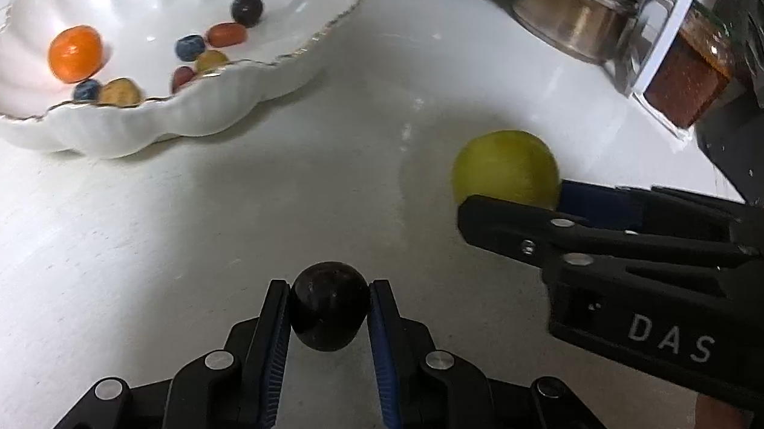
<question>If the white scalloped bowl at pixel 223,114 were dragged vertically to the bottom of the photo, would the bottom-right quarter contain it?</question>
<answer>no</answer>
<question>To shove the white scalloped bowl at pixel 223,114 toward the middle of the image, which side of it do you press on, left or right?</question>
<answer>left</answer>
